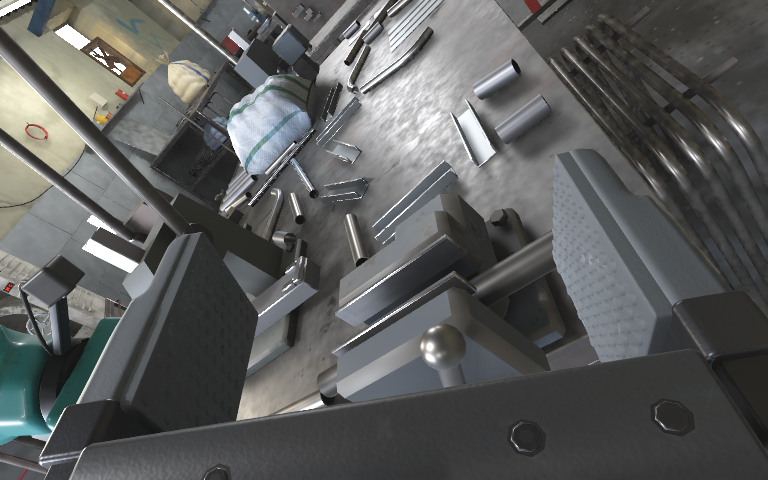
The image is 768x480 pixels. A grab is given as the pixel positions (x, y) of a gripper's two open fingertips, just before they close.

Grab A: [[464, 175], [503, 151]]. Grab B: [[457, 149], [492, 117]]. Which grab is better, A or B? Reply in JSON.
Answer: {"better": "B", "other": "off_balance"}

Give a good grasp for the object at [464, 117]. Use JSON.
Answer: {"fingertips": [[459, 146], [490, 120]]}

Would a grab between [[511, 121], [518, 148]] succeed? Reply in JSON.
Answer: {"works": true}

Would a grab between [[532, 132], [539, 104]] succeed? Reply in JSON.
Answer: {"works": true}

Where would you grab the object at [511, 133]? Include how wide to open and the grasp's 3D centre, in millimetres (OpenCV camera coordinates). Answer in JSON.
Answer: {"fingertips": [[498, 144], [556, 102]], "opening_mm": 76, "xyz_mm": [164, -133, 518]}

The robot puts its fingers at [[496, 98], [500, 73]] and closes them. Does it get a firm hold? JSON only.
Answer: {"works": true}

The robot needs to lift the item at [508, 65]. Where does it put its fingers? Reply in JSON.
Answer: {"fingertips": [[473, 100], [528, 68]]}

